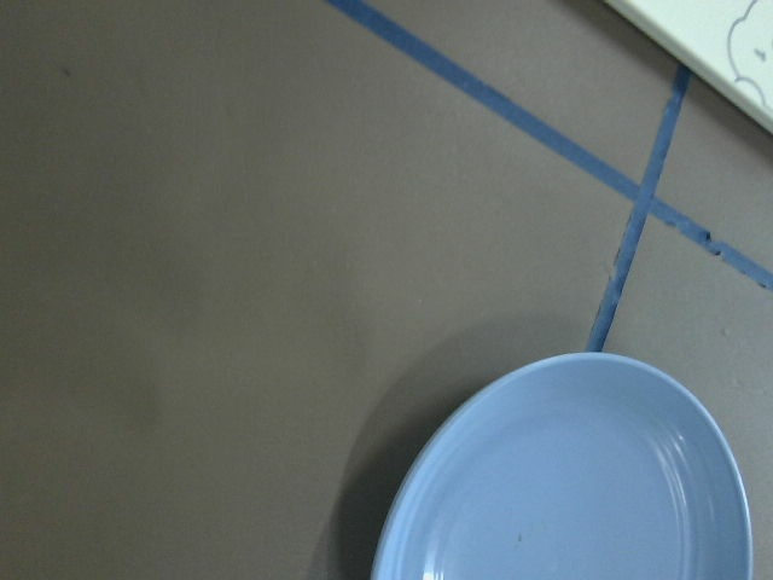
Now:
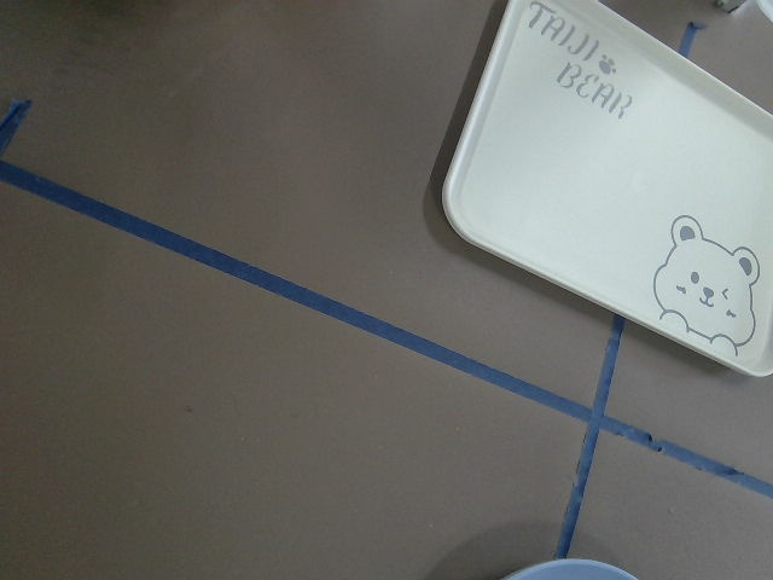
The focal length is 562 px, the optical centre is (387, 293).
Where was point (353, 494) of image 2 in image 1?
[311, 242]
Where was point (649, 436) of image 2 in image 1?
[706, 234]
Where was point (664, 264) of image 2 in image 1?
[743, 16]
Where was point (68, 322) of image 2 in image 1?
out of view
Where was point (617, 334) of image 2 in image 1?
[679, 95]
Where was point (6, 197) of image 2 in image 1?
out of view
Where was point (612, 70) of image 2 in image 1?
out of view
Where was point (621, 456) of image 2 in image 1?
[671, 253]
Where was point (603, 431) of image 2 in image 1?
[652, 218]
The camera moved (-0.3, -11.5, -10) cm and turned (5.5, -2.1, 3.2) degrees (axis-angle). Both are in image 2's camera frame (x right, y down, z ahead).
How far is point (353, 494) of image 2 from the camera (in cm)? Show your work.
Same point in image 1: (311, 242)
Lens distortion: small
With the camera's turn undone = (311, 242) rotated by (-5.5, 2.1, -3.2) degrees = (331, 300)
Shift in y = 300 - 494 = -194 px
Pixels from centre = 300 - 293 = 7 px
Depth = (focal length * move down - pixels from centre * move ahead) / shift = (562 * (-11.5) - 7 * (-10)) / (-194) = (-6463 - (-70)) / (-194) = -6393 / (-194) = 33.0 cm
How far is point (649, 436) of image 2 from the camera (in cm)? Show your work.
Same point in image 1: (706, 234)
Lens distortion: small
With the camera's turn undone = (706, 234) rotated by (-5.5, 2.1, -3.2) degrees = (729, 269)
Shift in y = 269 - 436 = -167 px
Pixels from centre = 269 - 293 = -24 px
Depth = (focal length * move down - pixels from centre * move ahead) / shift = (562 * (-11.5) - (-24) * (-10)) / (-167) = (-6463 - 240) / (-167) = -6703 / (-167) = 40.1 cm
